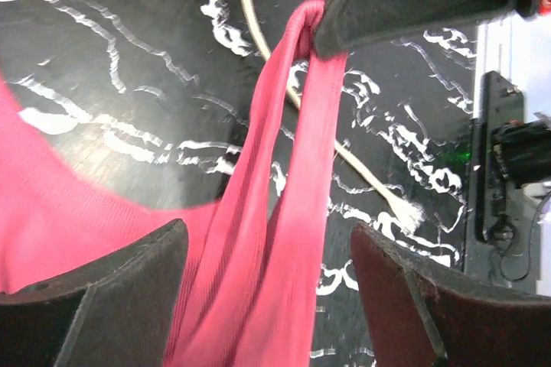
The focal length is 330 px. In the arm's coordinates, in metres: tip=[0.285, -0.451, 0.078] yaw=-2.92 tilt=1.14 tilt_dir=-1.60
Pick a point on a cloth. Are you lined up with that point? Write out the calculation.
Cloth: at (41, 222)
Where the gripper would land if lowered straight down: (246, 229)
Offset right in the picture: about -0.093 m
Offset up in the picture: about 0.001 m
Picture right, in the arm's axes = (cos(yaw), sin(yaw)) = (cos(-2.92), sin(-2.92)) = (-0.976, -0.220)
Picture up, in the arm's axes = (-sin(yaw), cos(yaw)) = (0.220, -0.976)
Move = offset right * picture right + offset up * picture up = -0.093 * (-0.976, -0.220) + 0.001 * (0.220, -0.976) = (0.091, 0.019) m
Target = tip + move = (0.285, -0.451) + (0.091, 0.019) = (0.376, -0.432) m
Distance to move = sqrt(0.091^2 + 0.019^2) = 0.093 m
Lined up (within 0.02 m)? 0.093 >= 0.02, so no
